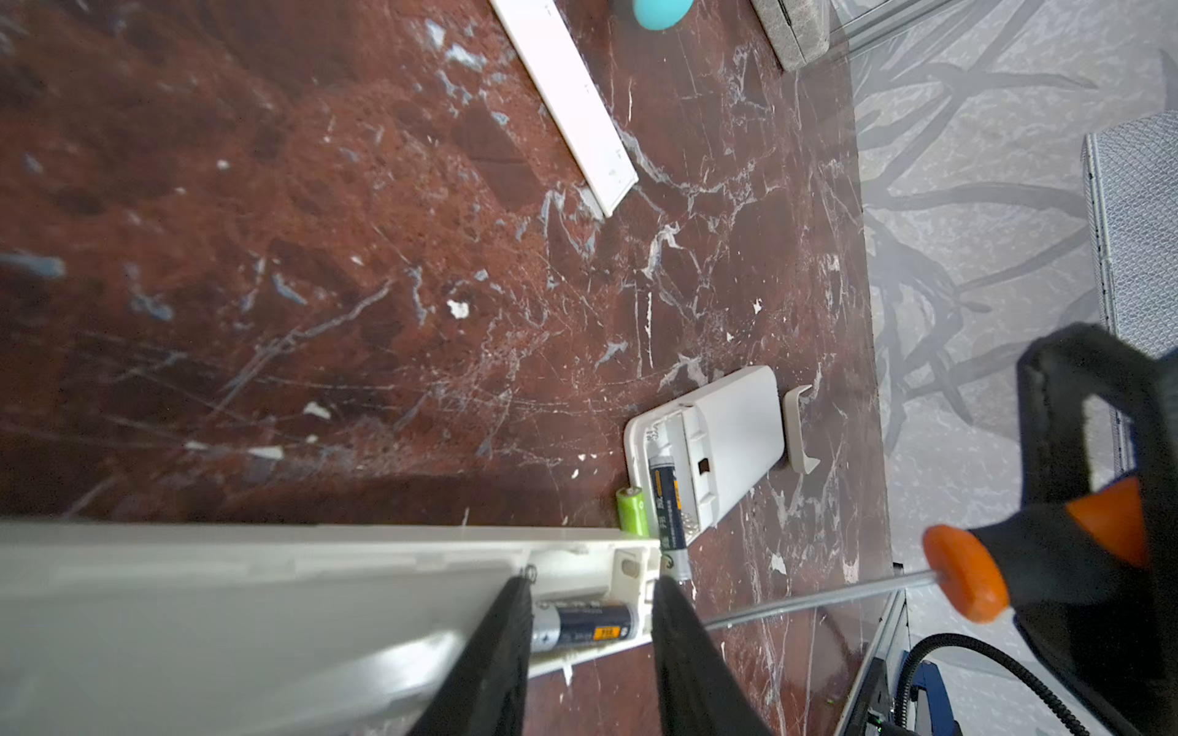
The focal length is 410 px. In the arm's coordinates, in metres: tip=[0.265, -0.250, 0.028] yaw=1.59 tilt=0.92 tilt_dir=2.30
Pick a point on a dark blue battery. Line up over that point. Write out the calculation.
Dark blue battery: pixel (584, 627)
Where the gripper would land: (553, 591)
Gap right in the image ≈ 0.007 m
Gap up in the image ≈ -0.009 m
Image right, in the arm's axes = (cos(yaw), sin(yaw)) = (cos(1.59), sin(1.59)) = (-0.019, 1.000)
Image up, in the arm's axes = (-sin(yaw), cos(yaw)) = (-1.000, -0.019)
Move = gap right × image right + gap up × image up = 0.007 × (-0.019, 1.000) + (-0.009) × (-1.000, -0.019) = (0.009, 0.007) m
Goal = tip + move = (0.265, -0.250) + (0.009, 0.007) = (0.274, -0.243) m
Length of the move = √(0.009² + 0.007²) = 0.011 m
Already lined up (within 0.02 m)? 0.011 < 0.02, so yes
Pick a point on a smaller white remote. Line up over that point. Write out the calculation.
Smaller white remote: pixel (734, 433)
Where the gripper would land: (553, 591)
Gap right in the image ≈ 0.121 m
Gap up in the image ≈ 0.030 m
Image right, in the arm's axes = (cos(yaw), sin(yaw)) = (cos(1.59), sin(1.59)) = (-0.019, 1.000)
Image up, in the arm's axes = (-sin(yaw), cos(yaw)) = (-1.000, -0.019)
Move = gap right × image right + gap up × image up = 0.121 × (-0.019, 1.000) + 0.030 × (-1.000, -0.019) = (-0.032, 0.120) m
Goal = tip + move = (0.265, -0.250) + (-0.032, 0.120) = (0.233, -0.130) m
Length of the move = √((-0.032)² + 0.120²) = 0.124 m
Already lined up (within 0.02 m)? 0.124 ≥ 0.02, so no
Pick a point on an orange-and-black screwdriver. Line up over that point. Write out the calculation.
Orange-and-black screwdriver: pixel (967, 575)
Where the gripper would land: (553, 591)
Gap right in the image ≈ 0.053 m
Gap up in the image ≈ 0.009 m
Image right, in the arm's axes = (cos(yaw), sin(yaw)) = (cos(1.59), sin(1.59)) = (-0.019, 1.000)
Image up, in the arm's axes = (-sin(yaw), cos(yaw)) = (-1.000, -0.019)
Move = gap right × image right + gap up × image up = 0.053 × (-0.019, 1.000) + 0.009 × (-1.000, -0.019) = (-0.010, 0.053) m
Goal = tip + move = (0.265, -0.250) + (-0.010, 0.053) = (0.255, -0.197) m
Length of the move = √((-0.010)² + 0.053²) = 0.054 m
Already lined up (within 0.02 m)? 0.054 ≥ 0.02, so no
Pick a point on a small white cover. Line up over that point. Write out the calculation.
Small white cover: pixel (796, 433)
Where the gripper would land: (553, 591)
Gap right in the image ≈ 0.235 m
Gap up in the image ≈ 0.022 m
Image right, in the arm's axes = (cos(yaw), sin(yaw)) = (cos(1.59), sin(1.59)) = (-0.019, 1.000)
Image up, in the arm's axes = (-sin(yaw), cos(yaw)) = (-1.000, -0.019)
Move = gap right × image right + gap up × image up = 0.235 × (-0.019, 1.000) + 0.022 × (-1.000, -0.019) = (-0.026, 0.235) m
Goal = tip + move = (0.265, -0.250) + (-0.026, 0.235) = (0.239, -0.015) m
Length of the move = √((-0.026)² + 0.235²) = 0.236 m
Already lined up (within 0.02 m)? 0.236 ≥ 0.02, so no
